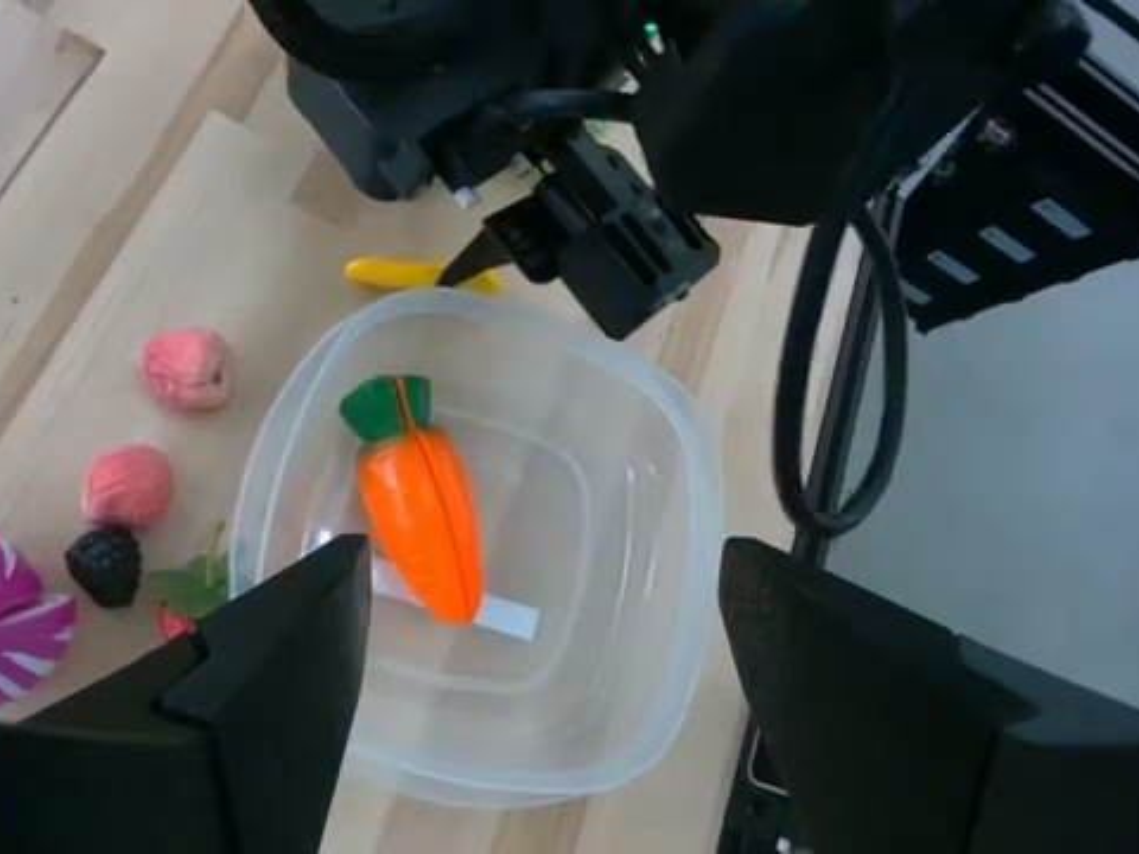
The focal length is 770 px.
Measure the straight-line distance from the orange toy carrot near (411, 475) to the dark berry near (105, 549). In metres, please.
Somewhere around 0.103 m.

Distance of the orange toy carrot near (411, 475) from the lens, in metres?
0.267 m or so.

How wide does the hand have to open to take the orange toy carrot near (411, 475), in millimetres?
Around 36 mm, I'd say.

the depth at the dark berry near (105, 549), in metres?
It's about 0.250 m away.

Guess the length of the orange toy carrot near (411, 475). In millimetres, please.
Somewhere around 92 mm.

